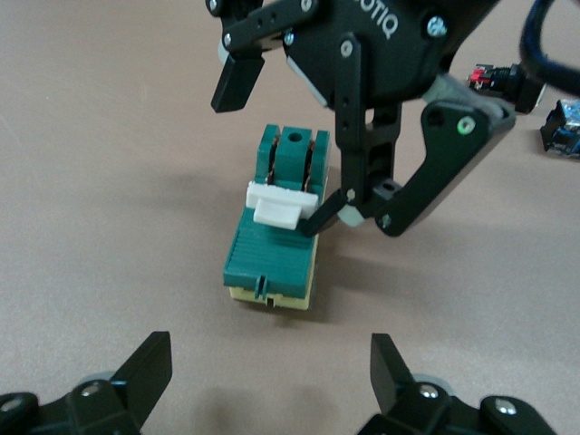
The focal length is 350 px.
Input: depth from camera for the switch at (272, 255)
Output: 0.179 metres
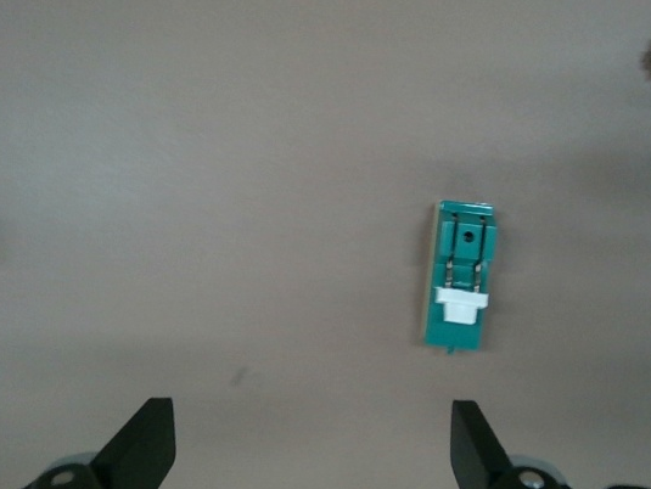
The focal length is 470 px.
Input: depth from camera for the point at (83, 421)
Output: 0.439 metres
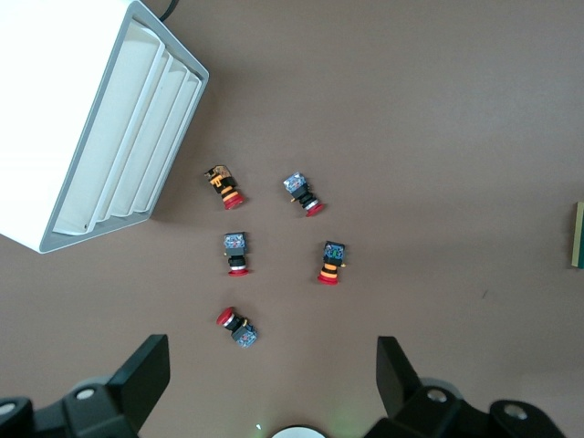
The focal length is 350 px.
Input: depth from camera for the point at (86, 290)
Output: 0.677 metres
